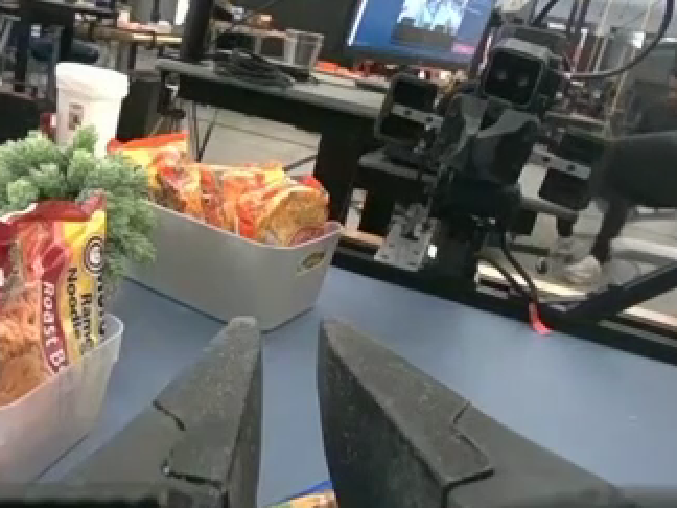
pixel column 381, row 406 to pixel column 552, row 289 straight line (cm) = 74.0
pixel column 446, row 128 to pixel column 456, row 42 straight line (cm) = 88.2
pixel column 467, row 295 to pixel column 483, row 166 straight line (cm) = 22.8
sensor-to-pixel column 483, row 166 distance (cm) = 57.7
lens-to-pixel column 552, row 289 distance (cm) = 78.3
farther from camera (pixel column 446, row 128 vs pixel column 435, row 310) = pixel column 435, row 310
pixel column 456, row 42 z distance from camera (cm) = 140.7
